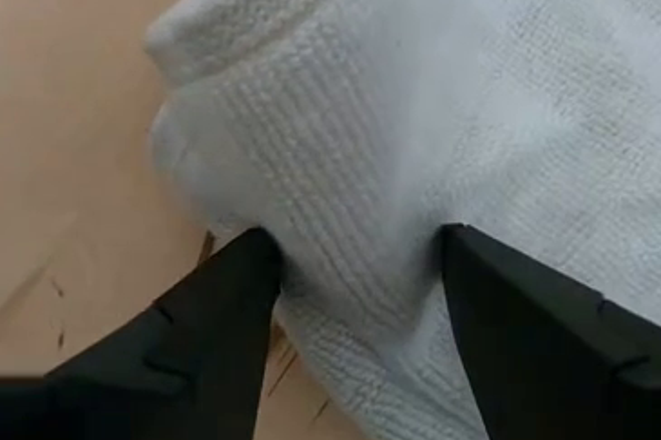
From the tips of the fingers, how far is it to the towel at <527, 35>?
about 0.059 metres
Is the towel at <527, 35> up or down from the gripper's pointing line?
up
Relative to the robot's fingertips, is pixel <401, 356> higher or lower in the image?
lower
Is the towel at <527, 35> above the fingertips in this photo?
yes
